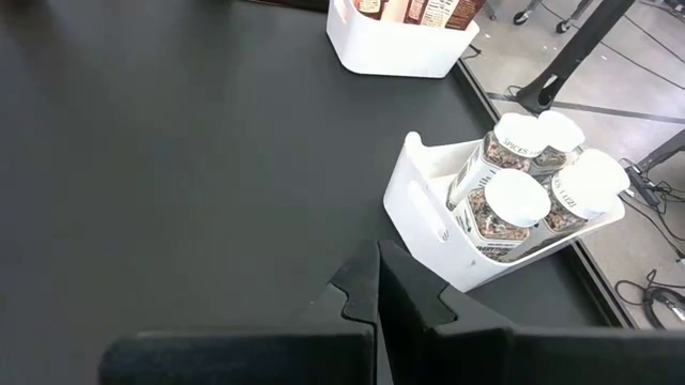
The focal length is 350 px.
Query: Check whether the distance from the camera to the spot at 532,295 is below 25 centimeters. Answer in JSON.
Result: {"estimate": false}
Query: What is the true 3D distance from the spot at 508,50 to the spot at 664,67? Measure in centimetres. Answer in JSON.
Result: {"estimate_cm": 189.8}
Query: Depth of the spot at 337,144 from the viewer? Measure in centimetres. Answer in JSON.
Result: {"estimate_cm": 39.2}
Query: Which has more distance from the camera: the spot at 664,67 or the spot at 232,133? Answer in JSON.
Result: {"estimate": "spot at 664,67"}
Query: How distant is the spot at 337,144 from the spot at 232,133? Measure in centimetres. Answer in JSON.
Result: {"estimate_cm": 11.3}
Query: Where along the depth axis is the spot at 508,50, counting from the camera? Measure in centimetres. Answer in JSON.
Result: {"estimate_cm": 268.0}
